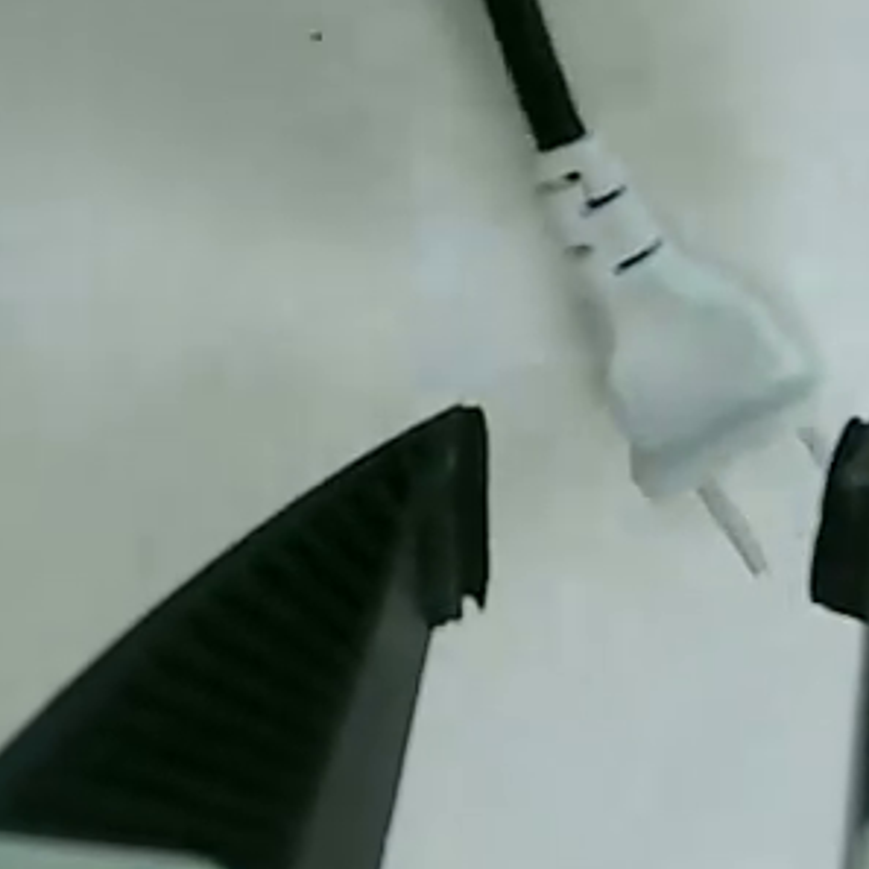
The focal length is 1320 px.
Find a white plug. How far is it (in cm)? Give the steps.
Location: (709, 378)
Edges: (607, 376), (777, 321)
Size in the image = sqrt((777 - 607)^2 + (376 - 321)^2) = 179 px
Real size ≈ 2.0 cm
Distance from the camera = focal length * real size / size in the image = 1320 * 2.0 / 179 = 14.7 cm
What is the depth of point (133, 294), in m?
0.15
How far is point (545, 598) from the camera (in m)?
0.16
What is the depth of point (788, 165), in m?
0.14
